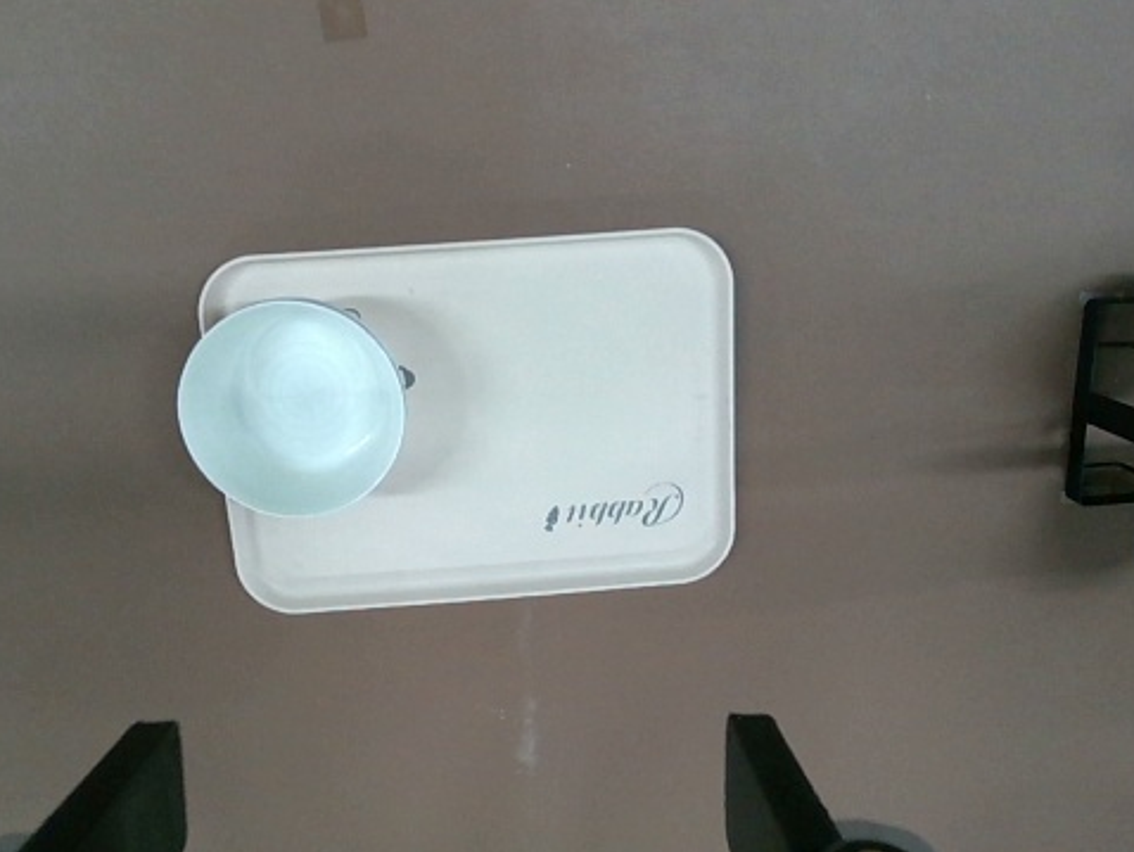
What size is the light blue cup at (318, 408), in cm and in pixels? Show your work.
Real span ≈ 11.8 cm
Edges: (179, 408), (404, 408)
Span in the image = 404 - 179 = 225 px
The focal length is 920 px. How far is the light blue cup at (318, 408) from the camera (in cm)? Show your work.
Distance from the camera = focal length · real span / span in the image = 920 · 11.8 / 225 = 48.2 cm
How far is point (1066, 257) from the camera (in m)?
0.547
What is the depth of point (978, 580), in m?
0.595
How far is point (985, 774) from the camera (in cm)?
63.0
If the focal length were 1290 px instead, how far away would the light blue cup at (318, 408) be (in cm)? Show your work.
Distance from the camera = focal length · real span / span in the image = 1290 · 11.8 / 225 = 67.7 cm
